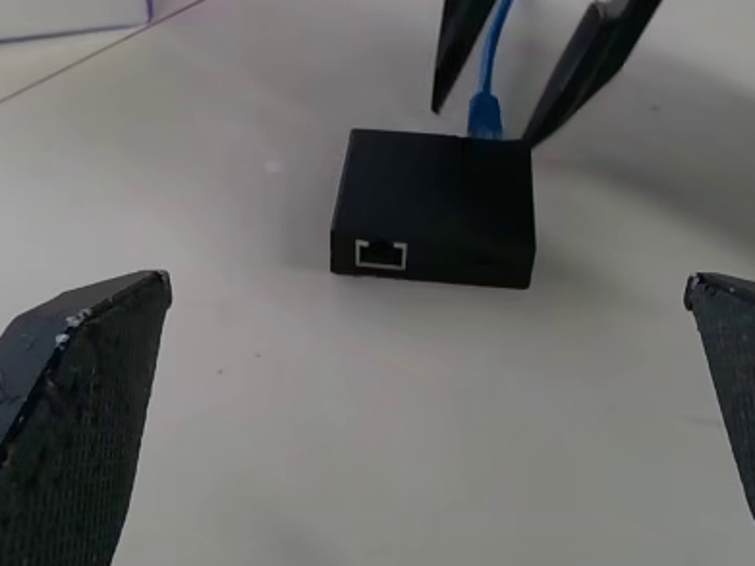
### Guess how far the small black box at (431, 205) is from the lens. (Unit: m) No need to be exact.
Roughly 0.19 metres

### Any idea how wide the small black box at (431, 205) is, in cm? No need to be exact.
Roughly 5 centimetres

